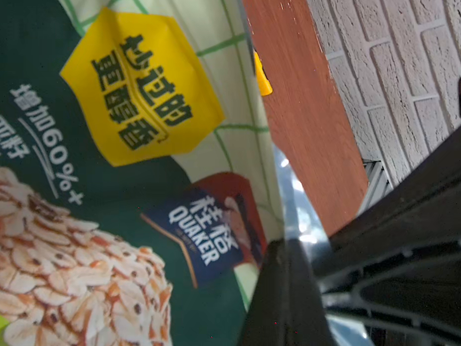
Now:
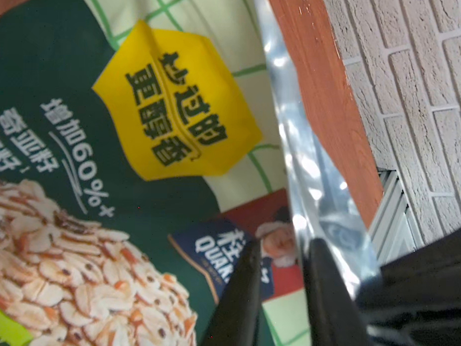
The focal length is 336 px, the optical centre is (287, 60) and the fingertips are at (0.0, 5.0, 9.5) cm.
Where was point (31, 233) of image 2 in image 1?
[6, 216]
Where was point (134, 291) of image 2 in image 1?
[111, 266]
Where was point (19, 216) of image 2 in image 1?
out of view
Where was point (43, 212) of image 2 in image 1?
[16, 196]
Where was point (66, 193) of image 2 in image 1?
[38, 177]
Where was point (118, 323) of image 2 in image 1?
[95, 300]
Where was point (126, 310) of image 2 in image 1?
[104, 285]
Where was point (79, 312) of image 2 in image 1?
[56, 292]
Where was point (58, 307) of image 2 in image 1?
[32, 293]
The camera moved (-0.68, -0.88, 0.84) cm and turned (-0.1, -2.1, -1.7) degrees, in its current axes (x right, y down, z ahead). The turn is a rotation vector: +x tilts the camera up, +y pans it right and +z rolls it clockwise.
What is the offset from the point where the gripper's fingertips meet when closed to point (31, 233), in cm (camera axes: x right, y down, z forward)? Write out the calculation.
Same point in image 1: (6, 216)
Lens distortion: small
Corrected for the turn = (6, 216) rotated by (0.1, 2.1, 1.7) degrees = (22, 203)
Parallax in y = 203 − 233 = -30 px
Pixels from centre = 203 − 60 = 143 px
Depth = (focal length × move down − pixels from centre × move ahead) / parallax = (336 × (-0.88) − 143 × 0.84) / (-30) = (-295.68 − 120.12) / (-30) = -415.8 / (-30) = 13.9 cm
Right of the camera ≈ -10.7 cm
Down from the camera ≈ 6.7 cm
Offset = (right, down, depth) − fingertips = (-10.7, 6.7, 13.9) − (0.0, 5.0, 9.5) = (-10.7, 1.7, 4.4) cm
Would the fingertips close on that exact spot? no
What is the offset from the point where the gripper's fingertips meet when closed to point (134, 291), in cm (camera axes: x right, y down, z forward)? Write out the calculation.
Same point in image 1: (111, 266)
Lens distortion: small
Corrected for the turn = (111, 266) rotated by (0.1, 2.1, 1.7) degrees = (121, 256)
Parallax in y = 256 − 291 = -35 px
Pixels from centre = 256 − 60 = 196 px
Depth = (focal length × move down − pixels from centre × move ahead) / parallax = (336 × (-0.88) − 196 × 0.84) / (-35) = (-295.68 − 164.64) / (-35) = -460.32 / (-35) = 13.2 cm
Right of the camera ≈ -6.0 cm
Down from the camera ≈ 8.5 cm
Offset = (right, down, depth) − fingertips = (-6.0, 8.5, 13.2) − (0.0, 5.0, 9.5) = (-6.0, 3.5, 3.7) cm
Would the fingertips close on that exact spot? no
